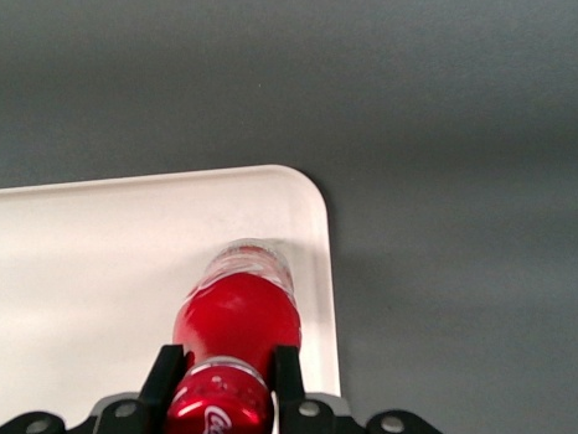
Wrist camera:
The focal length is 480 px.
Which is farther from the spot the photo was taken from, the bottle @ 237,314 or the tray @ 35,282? The tray, by depth.
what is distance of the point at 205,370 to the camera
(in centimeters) Roughly 11.7 centimeters from the viewpoint.
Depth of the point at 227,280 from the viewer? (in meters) Around 0.180 meters.
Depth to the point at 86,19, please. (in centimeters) That's 30.0 centimeters.
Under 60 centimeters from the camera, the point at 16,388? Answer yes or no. yes
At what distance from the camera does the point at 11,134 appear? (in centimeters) Roughly 30.1 centimeters from the viewpoint.
